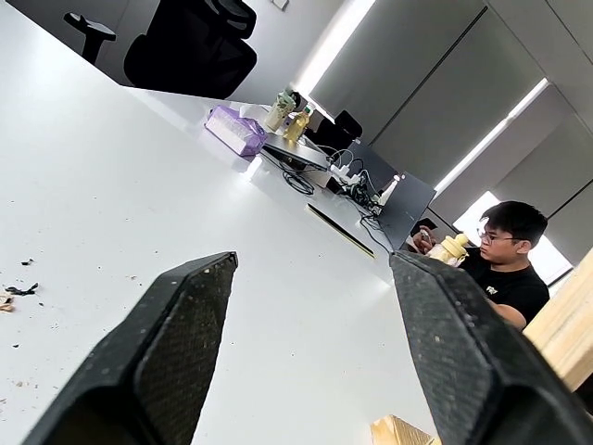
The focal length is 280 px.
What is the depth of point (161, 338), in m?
0.056
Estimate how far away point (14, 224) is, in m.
0.173
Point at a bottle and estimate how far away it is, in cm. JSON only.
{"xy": [451, 252], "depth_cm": 82.3}
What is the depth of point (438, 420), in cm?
6.9
